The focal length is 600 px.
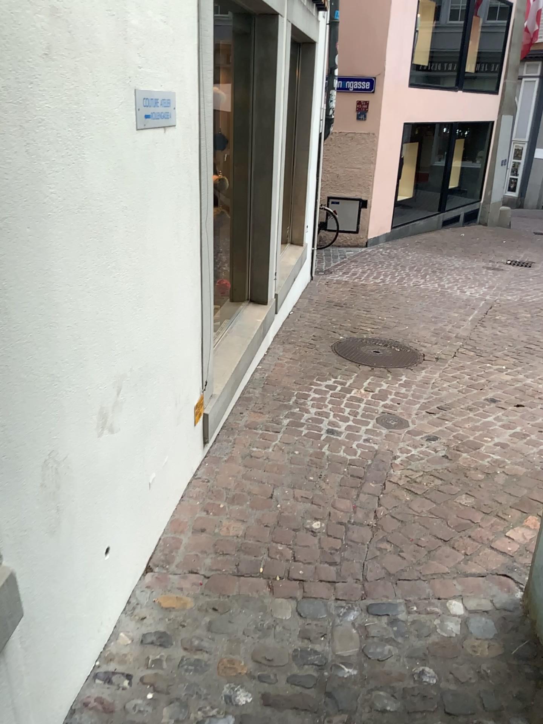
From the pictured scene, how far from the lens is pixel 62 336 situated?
1.42 meters

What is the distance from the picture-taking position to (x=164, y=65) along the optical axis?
1.96 meters

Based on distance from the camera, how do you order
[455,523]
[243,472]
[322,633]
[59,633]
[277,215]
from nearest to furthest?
1. [59,633]
2. [322,633]
3. [455,523]
4. [243,472]
5. [277,215]

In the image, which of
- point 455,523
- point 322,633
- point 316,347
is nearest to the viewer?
point 322,633

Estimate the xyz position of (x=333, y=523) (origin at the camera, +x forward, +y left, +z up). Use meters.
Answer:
(2.60, -0.27, -0.73)

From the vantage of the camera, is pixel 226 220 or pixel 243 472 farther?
pixel 226 220

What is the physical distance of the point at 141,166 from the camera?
1833 mm

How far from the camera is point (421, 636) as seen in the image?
1999 mm

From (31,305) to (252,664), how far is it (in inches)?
51.0

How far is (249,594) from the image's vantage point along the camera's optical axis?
7.09 ft

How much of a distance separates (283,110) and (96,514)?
10.5 feet

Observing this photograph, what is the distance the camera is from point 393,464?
3.10 m

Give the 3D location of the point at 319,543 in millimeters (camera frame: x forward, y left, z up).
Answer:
(2465, -202, -775)

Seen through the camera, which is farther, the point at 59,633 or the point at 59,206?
the point at 59,633

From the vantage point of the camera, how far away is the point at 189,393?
2.73 metres

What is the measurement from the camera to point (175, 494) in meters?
2.60

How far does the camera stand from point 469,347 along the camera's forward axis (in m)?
4.97

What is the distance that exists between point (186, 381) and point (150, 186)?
3.32ft

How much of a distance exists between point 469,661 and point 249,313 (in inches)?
112

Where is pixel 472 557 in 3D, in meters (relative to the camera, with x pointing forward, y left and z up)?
(2.38, -0.80, -0.80)

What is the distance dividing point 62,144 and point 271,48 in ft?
9.88

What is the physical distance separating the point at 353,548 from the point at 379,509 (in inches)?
12.6

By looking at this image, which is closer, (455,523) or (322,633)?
(322,633)
